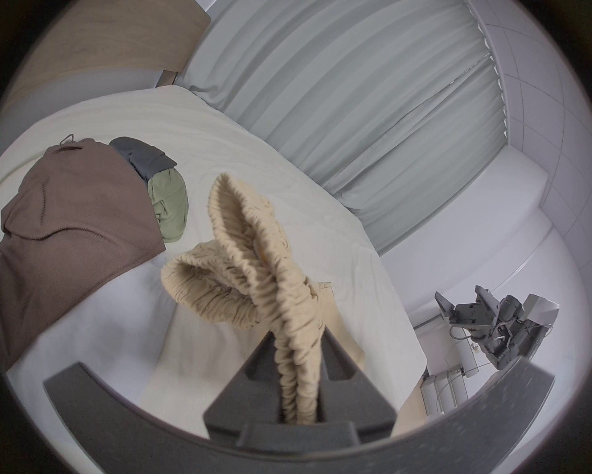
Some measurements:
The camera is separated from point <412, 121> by 90 cm.
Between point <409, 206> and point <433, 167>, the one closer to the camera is point <433, 167>.
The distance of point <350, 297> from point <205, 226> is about 48 cm.
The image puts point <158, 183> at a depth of 21 cm.
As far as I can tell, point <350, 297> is 51 cm from the camera.
